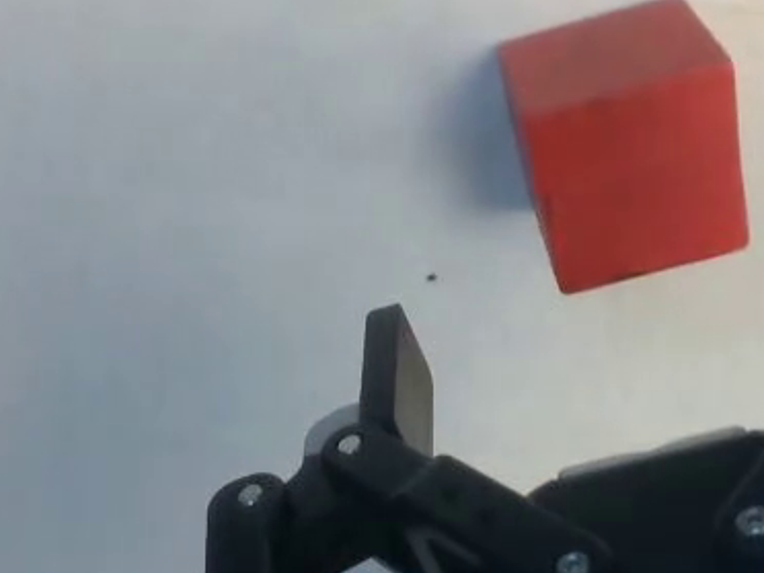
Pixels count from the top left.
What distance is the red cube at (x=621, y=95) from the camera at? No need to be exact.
11 in
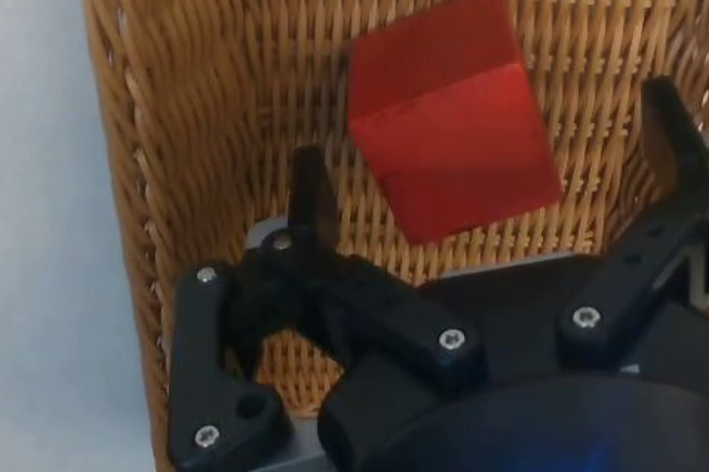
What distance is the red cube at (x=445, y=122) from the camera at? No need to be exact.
10 in
